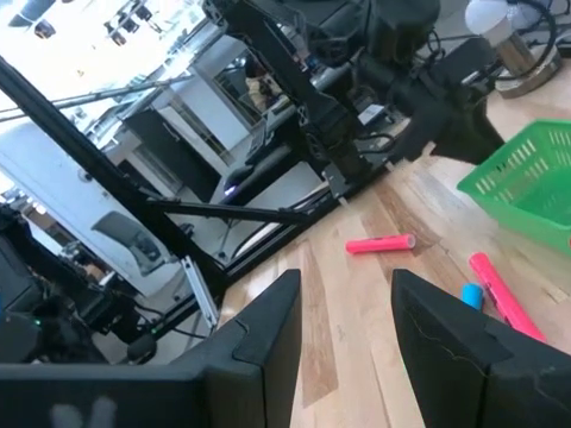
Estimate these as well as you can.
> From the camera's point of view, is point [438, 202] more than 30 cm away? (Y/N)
Y
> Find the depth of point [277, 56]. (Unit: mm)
633 mm
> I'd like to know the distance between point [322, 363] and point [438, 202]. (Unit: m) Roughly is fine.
0.26 m
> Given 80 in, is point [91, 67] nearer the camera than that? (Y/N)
N
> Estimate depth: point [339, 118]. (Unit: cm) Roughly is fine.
67 cm
